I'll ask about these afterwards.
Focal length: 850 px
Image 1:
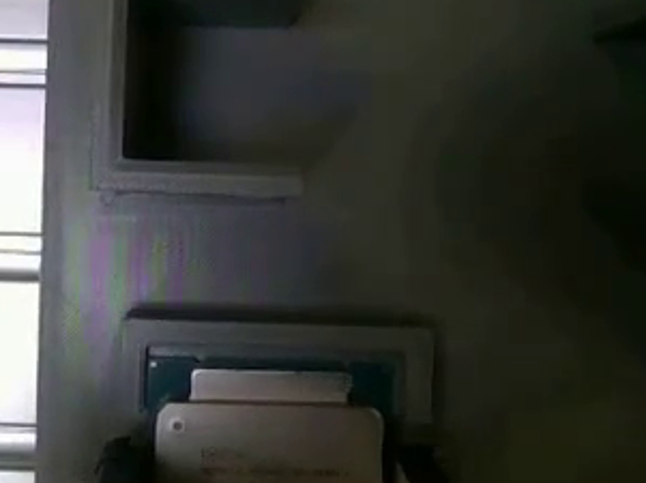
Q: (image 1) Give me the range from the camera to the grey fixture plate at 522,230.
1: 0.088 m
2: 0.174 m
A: 2
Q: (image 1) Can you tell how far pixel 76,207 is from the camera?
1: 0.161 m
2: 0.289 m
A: 1
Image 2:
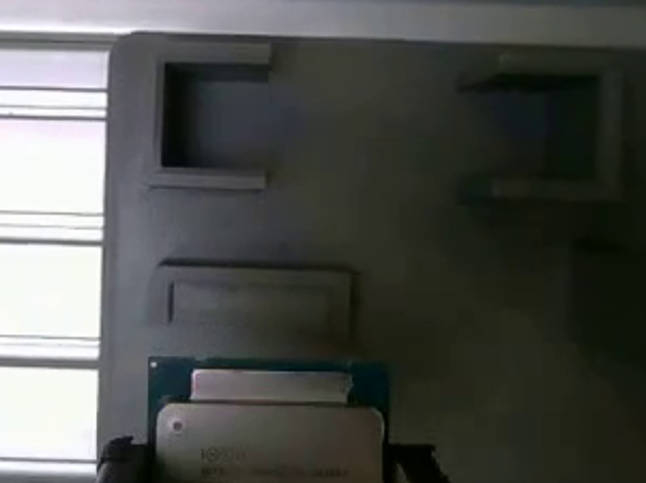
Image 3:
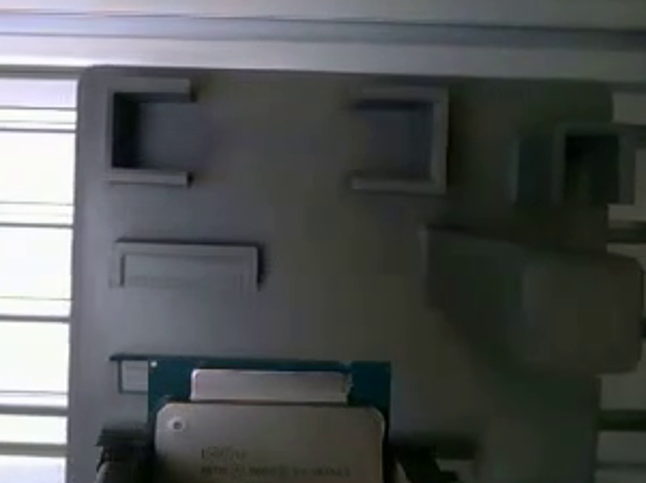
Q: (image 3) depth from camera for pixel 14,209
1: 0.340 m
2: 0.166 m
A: 1
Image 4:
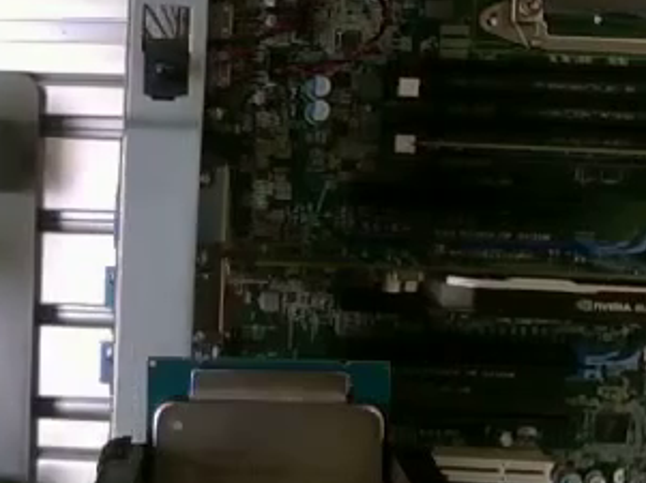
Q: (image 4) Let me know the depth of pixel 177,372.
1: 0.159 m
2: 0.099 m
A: 1
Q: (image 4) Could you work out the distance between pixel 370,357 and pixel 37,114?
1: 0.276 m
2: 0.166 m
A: 2
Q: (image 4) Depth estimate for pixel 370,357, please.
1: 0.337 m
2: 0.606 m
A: 1
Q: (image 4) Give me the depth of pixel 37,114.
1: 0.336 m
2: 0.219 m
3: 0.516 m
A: 1
